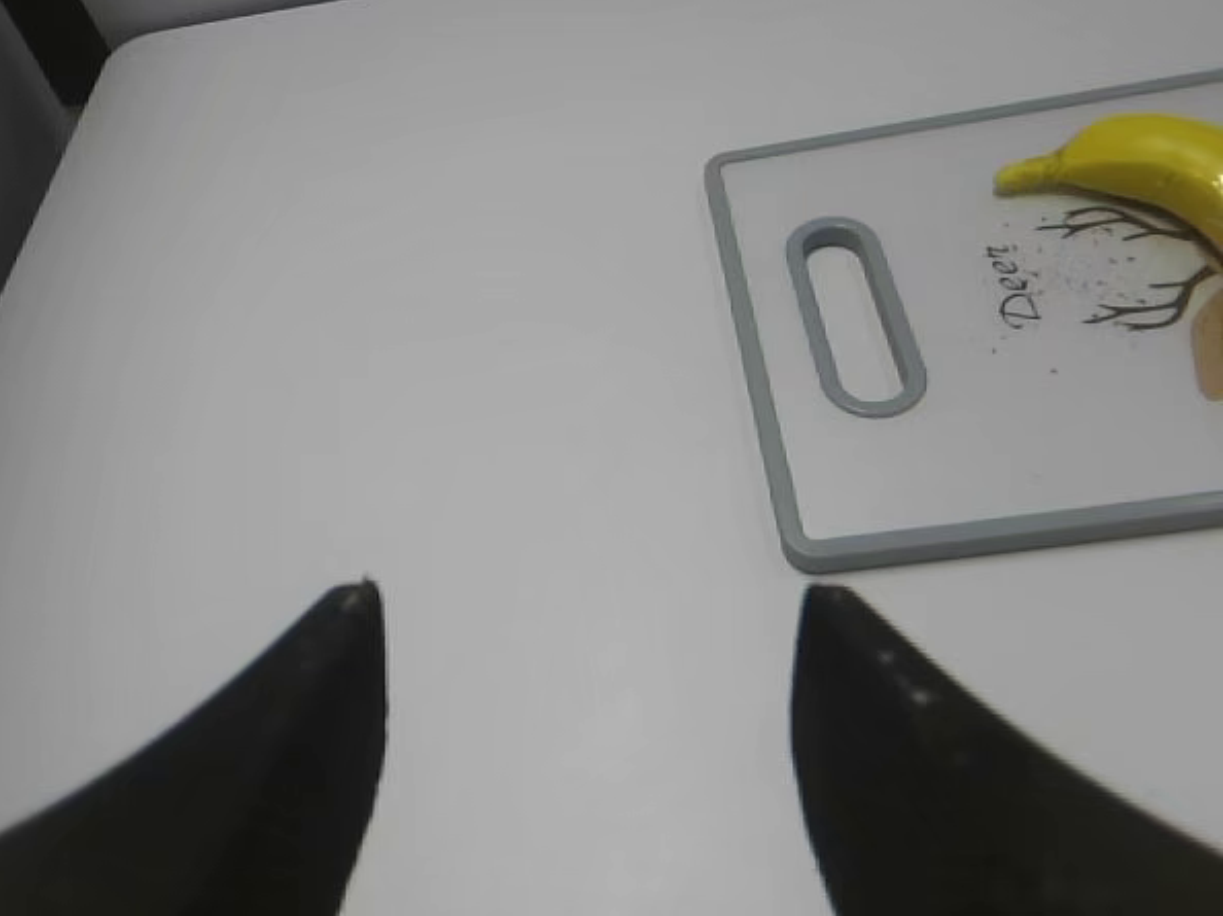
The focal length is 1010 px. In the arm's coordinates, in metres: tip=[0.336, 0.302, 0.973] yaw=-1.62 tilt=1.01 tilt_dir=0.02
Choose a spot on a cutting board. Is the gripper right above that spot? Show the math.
Cutting board: pixel (1009, 402)
Going straight down, the gripper lands: below the image
Error right in the image ≈ 0.140 m
Error up in the image ≈ 0.186 m
Image right, in the arm's axes = (cos(yaw), sin(yaw)) = (cos(-1.62), sin(-1.62)) = (-0.049, -0.999)
Image up, in the arm's axes = (-sin(yaw), cos(yaw)) = (0.999, -0.049)
Move = error right * image right + error up * image up = 0.140 * (-0.049, -0.999) + 0.186 * (0.999, -0.049) = (0.179, -0.149) m
New position = tip + move = (0.336, 0.302) + (0.179, -0.149) = (0.515, 0.153) m
Distance to move = sqrt(0.179^2 + (-0.149)^2) = 0.233 m
Lined up (within 0.02 m)? 0.233 >= 0.02, so no
